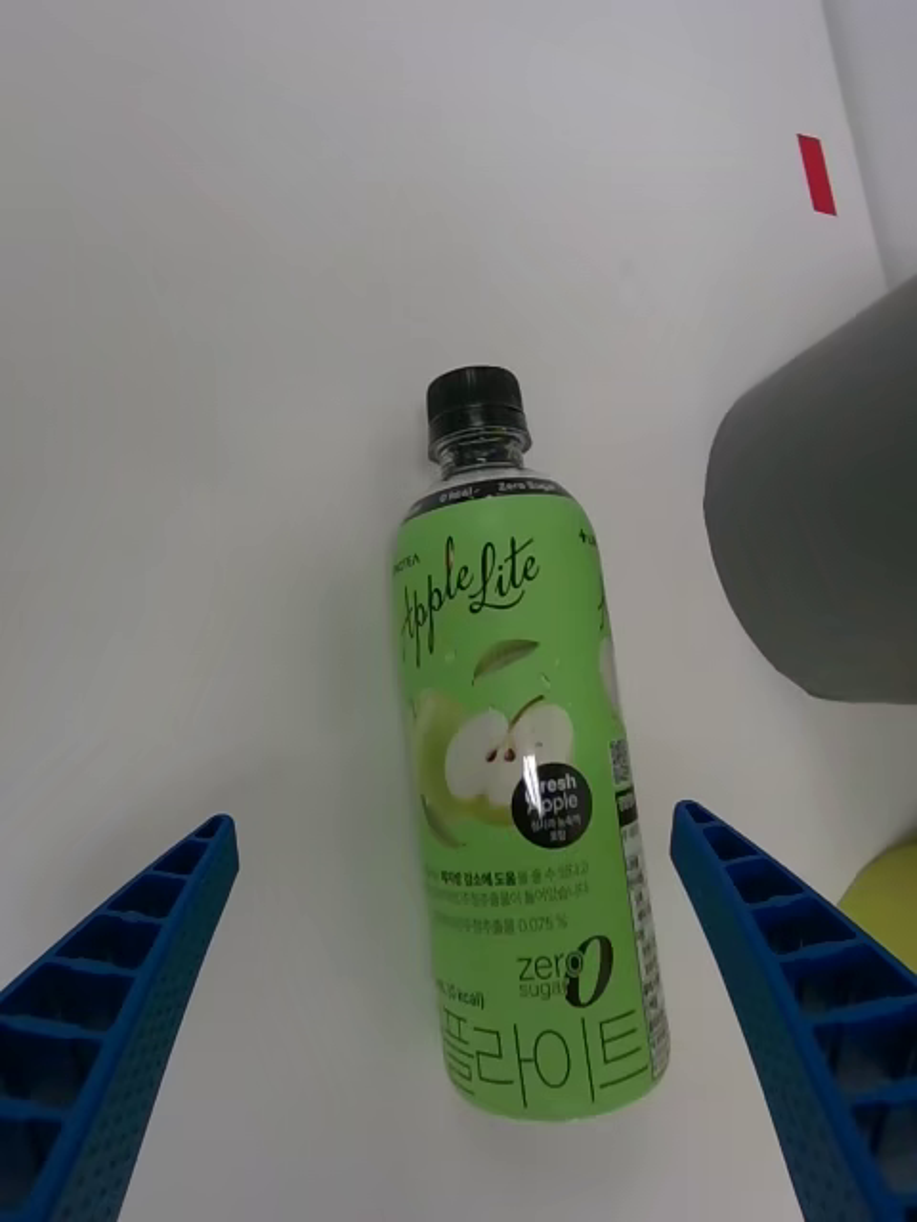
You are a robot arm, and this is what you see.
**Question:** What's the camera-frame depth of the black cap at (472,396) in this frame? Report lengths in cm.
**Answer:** about 22.2 centimeters

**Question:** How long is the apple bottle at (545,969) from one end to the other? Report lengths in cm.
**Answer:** about 20.1 centimeters

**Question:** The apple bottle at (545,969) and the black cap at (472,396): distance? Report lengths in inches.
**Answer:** about 6.2 inches

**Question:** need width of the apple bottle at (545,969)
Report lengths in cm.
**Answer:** about 5.9 centimeters

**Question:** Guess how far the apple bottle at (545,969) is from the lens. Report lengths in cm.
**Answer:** about 18.4 centimeters

